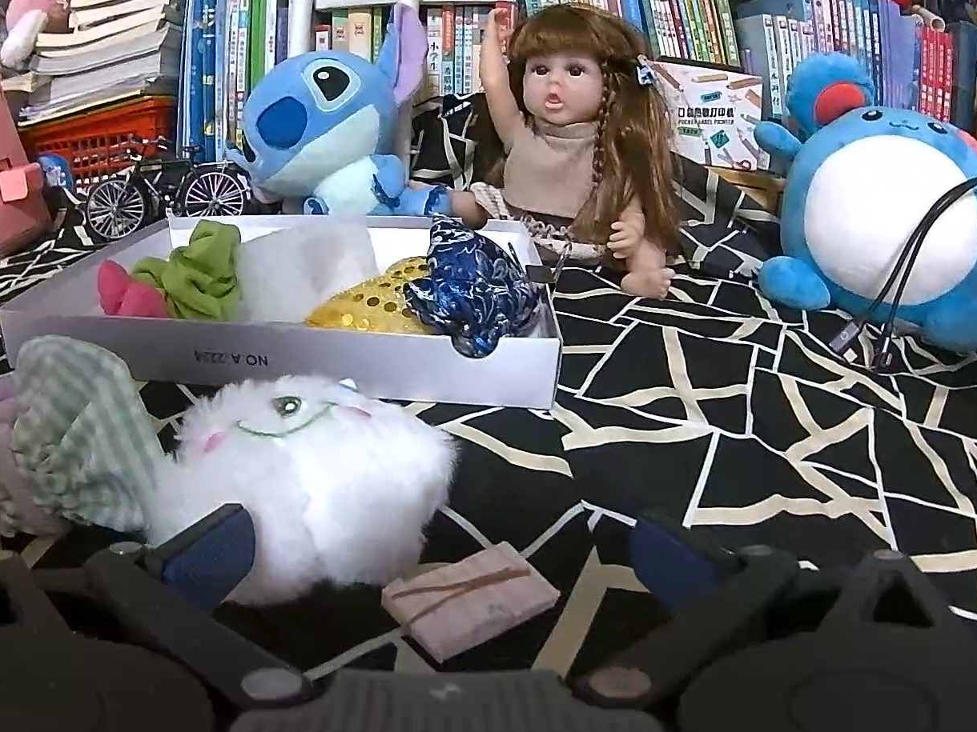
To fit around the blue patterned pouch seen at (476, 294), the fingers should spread 2.1 inches.
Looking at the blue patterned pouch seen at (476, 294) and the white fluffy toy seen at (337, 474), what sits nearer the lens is the white fluffy toy.
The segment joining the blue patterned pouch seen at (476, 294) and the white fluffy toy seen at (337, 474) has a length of 5.0 inches.
